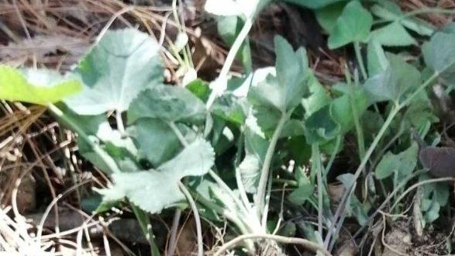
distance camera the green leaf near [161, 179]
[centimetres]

Approx. 58.5 cm.

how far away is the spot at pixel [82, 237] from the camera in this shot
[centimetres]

Approx. 62.8 cm.

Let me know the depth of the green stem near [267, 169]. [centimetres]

Approx. 59.9 cm.

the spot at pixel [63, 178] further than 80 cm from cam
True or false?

False.

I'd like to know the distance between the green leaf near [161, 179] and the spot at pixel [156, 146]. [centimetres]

Approx. 2.5 cm.

